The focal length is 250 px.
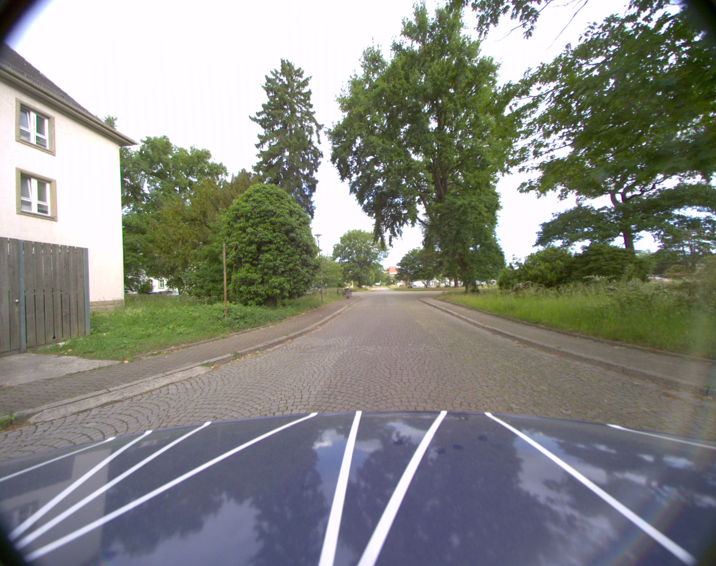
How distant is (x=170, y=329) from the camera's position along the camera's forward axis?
755 cm

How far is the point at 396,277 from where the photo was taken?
71744 mm

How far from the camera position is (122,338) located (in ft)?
21.0

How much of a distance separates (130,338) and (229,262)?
20.6ft

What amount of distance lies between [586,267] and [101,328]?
2272 centimetres

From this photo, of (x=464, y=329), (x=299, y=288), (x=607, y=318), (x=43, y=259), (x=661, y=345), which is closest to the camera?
(x=661, y=345)

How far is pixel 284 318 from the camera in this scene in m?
11.3

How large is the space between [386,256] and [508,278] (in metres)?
54.6

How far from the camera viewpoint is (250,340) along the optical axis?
7900 mm

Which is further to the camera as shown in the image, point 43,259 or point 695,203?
point 695,203

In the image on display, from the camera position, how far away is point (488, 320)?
419 inches

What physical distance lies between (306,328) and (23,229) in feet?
50.0

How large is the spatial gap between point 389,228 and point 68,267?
30.3 metres

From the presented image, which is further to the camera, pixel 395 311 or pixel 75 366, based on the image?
pixel 395 311

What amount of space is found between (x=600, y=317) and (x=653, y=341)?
257 centimetres

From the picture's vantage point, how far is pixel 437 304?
1884 centimetres

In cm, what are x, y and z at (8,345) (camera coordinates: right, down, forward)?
(-745, 127, 534)

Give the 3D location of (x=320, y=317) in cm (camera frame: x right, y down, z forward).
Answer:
(-199, 165, 1295)

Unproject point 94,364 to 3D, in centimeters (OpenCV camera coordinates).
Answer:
(-569, 168, 540)

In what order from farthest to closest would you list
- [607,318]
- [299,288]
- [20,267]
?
[299,288], [607,318], [20,267]

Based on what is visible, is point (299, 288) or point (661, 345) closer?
point (661, 345)

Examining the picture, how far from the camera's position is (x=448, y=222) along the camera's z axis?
69.0 feet

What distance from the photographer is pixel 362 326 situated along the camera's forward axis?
1021 cm
